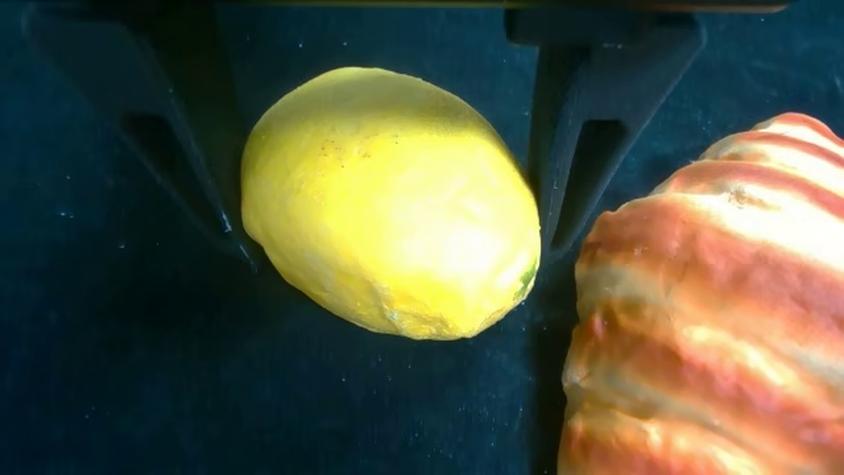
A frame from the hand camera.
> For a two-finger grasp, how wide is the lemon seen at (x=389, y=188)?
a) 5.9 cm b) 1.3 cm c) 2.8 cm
a
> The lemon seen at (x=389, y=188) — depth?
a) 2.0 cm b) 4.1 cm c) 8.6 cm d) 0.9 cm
c
